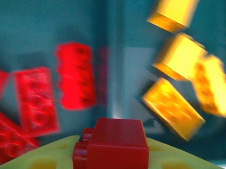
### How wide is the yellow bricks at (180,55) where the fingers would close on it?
About 39 mm.

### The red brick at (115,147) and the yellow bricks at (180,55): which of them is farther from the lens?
The yellow bricks, it's more distant.

